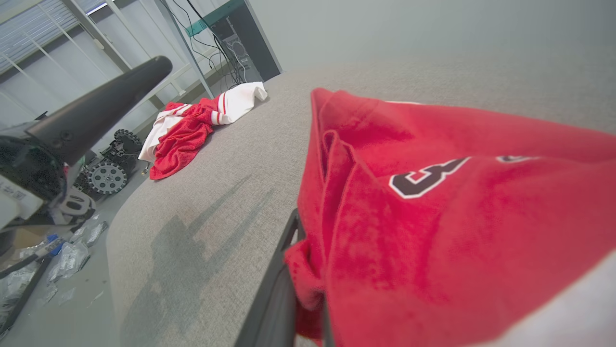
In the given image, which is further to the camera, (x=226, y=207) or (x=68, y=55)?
(x=68, y=55)

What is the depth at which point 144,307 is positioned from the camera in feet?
0.681

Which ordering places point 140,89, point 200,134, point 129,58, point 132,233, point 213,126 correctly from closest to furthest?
point 140,89
point 132,233
point 200,134
point 213,126
point 129,58

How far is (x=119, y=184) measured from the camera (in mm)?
1402

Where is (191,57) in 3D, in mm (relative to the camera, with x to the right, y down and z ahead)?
(-667, -765, 1338)

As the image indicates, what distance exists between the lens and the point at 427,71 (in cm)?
24.6

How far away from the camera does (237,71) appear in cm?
133.8

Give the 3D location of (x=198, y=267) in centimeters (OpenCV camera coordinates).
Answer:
(-9.3, 6.5, 20.1)

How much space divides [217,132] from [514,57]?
1.269 feet

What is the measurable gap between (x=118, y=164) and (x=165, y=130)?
1.391m

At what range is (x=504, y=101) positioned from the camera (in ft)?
0.550

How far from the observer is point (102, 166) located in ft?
4.494

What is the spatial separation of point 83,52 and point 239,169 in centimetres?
210.4

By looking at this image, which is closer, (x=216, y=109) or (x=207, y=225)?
(x=207, y=225)

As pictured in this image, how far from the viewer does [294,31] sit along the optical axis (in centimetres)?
74.7

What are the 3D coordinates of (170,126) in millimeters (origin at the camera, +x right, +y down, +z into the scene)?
(-223, -106, 381)

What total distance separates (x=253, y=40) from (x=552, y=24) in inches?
50.98

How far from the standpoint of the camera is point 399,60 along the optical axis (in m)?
0.301

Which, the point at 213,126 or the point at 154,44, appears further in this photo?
the point at 154,44

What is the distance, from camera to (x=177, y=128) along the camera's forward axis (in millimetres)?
364

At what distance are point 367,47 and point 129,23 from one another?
1.918 m

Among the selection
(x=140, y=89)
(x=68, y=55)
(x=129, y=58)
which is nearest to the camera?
(x=140, y=89)

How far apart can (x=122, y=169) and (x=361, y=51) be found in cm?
149.6
